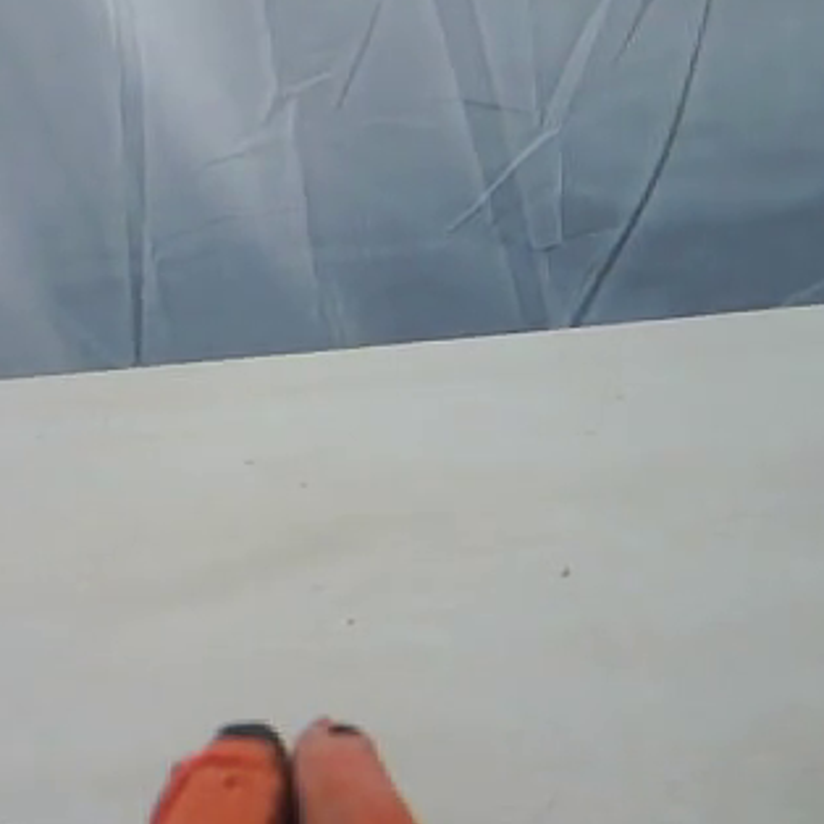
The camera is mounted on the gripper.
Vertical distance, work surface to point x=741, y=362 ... 0.0 centimetres
